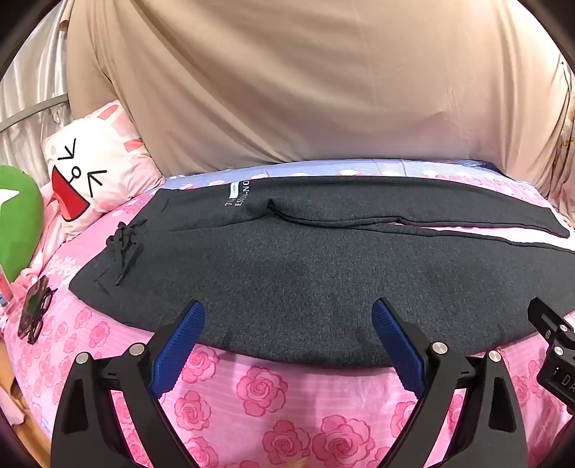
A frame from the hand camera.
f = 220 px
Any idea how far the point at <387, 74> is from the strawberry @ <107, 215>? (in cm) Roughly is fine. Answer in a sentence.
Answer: I can't answer that: there isn't a strawberry in the photo.
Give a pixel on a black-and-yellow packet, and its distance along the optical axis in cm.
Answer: This photo doesn't show any black-and-yellow packet.
